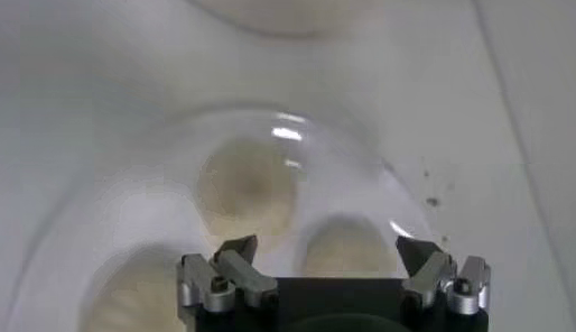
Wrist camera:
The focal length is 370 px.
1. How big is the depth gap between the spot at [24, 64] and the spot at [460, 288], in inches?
About 5.6 inches.
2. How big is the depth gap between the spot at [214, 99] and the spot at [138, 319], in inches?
About 2.2 inches.
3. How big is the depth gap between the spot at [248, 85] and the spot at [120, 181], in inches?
About 2.2 inches.
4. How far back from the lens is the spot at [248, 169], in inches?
About 11.9 inches.
